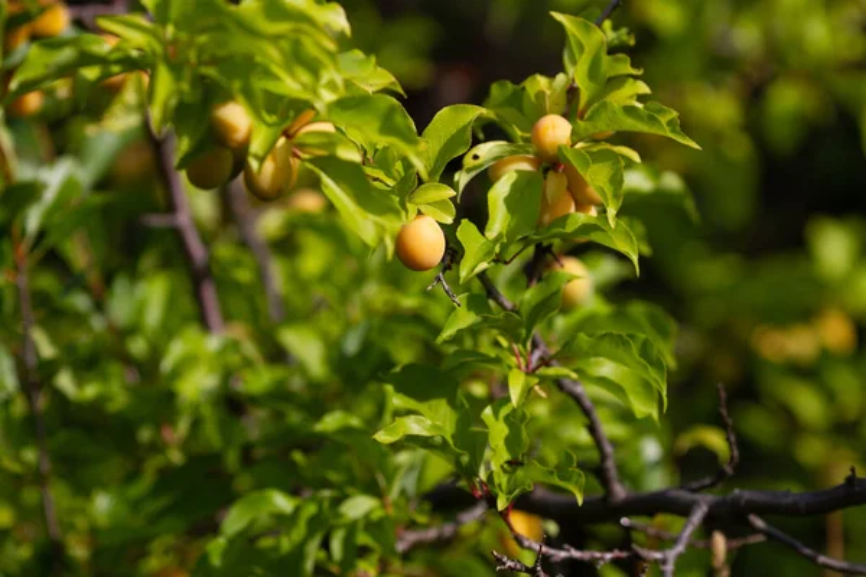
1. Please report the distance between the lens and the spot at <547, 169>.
Roughly 76.8 cm
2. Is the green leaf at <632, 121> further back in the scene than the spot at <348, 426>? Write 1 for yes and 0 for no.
0
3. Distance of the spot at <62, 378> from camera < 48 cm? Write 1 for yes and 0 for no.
0
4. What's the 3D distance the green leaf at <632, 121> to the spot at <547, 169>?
Roughly 6.5 cm
